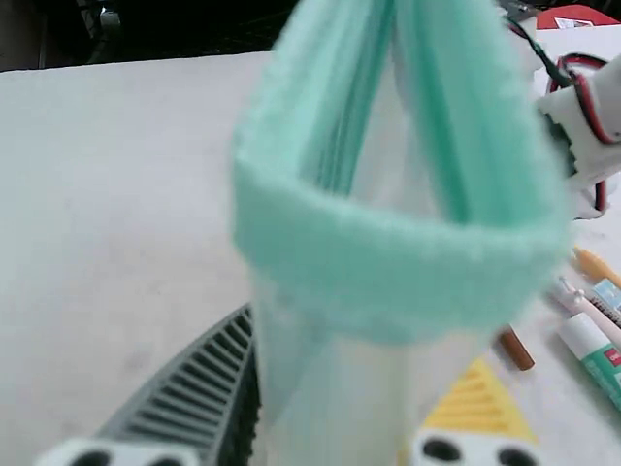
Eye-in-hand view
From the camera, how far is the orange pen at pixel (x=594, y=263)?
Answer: 29 cm
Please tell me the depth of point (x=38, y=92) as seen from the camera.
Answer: 38 cm
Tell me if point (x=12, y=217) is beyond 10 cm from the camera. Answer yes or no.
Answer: yes
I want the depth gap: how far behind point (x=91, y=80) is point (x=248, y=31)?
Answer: 23 cm
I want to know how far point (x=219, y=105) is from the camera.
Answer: 38 cm
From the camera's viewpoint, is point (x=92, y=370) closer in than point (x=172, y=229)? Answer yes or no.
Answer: yes
